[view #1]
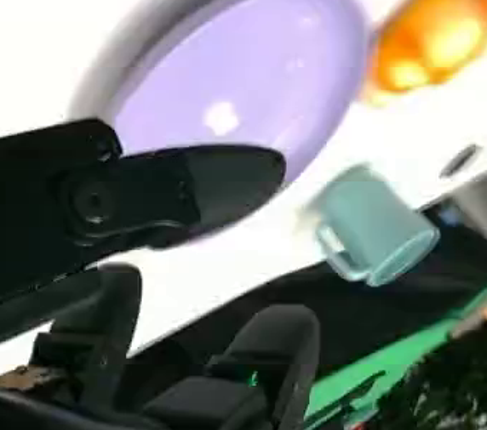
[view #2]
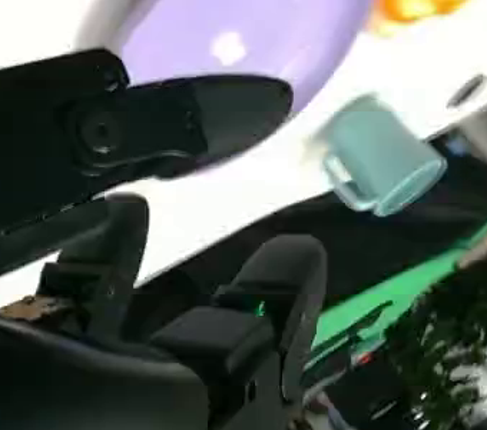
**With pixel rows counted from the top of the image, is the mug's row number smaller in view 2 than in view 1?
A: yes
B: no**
A

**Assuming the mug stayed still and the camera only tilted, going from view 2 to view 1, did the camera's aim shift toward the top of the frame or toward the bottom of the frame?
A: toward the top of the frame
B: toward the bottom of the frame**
A

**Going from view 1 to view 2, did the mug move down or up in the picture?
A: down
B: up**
B

